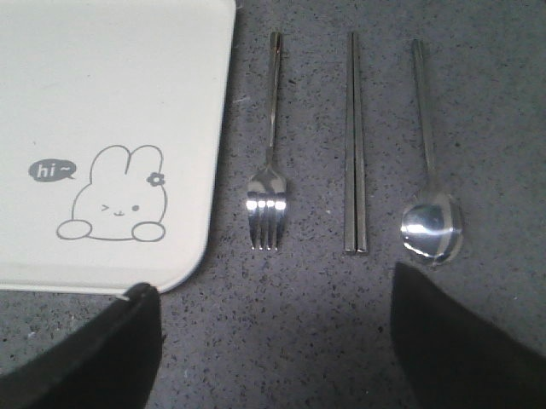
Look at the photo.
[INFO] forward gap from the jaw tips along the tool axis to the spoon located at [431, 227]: 13.9 cm.
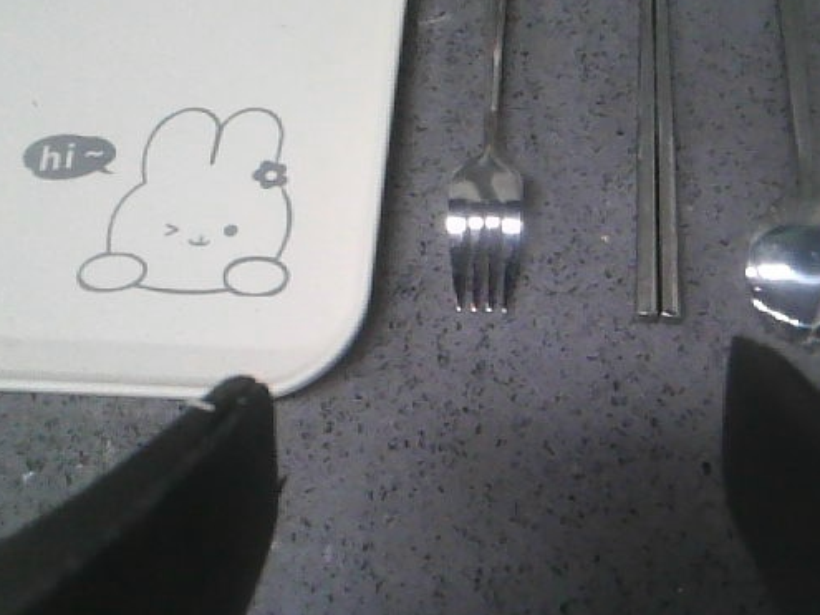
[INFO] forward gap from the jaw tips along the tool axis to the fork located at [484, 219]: 15.3 cm.
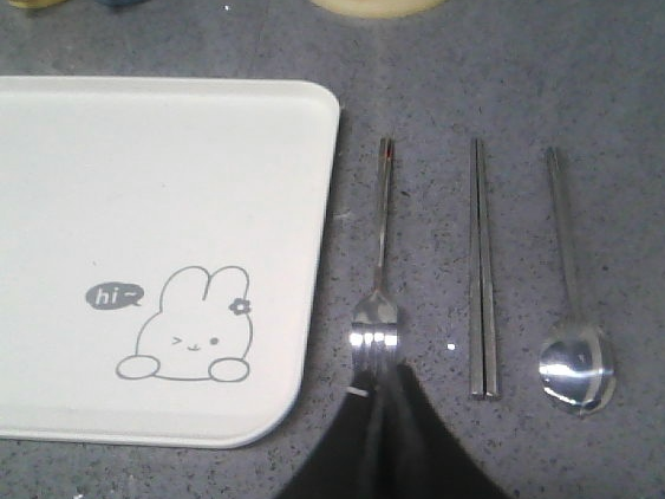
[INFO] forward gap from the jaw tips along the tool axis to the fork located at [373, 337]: 17.2 cm.
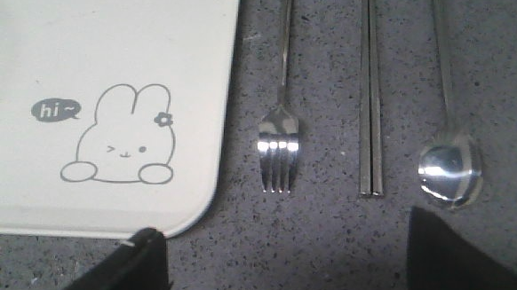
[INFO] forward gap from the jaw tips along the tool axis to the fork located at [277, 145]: 15.3 cm.
